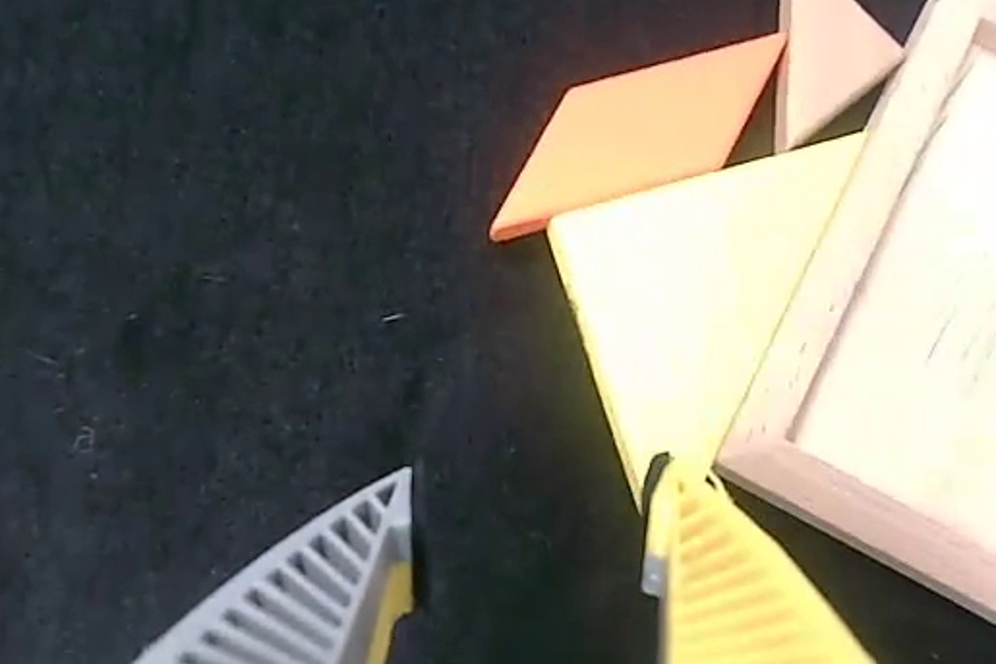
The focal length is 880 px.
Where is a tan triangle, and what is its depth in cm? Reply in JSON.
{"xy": [826, 47], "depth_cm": 18.3}
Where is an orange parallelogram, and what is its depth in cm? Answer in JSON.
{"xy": [644, 132], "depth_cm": 18.1}
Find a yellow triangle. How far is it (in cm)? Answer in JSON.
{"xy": [703, 295], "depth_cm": 17.4}
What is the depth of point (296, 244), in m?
0.178
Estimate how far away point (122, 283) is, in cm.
17.6
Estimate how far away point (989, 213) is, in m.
0.177
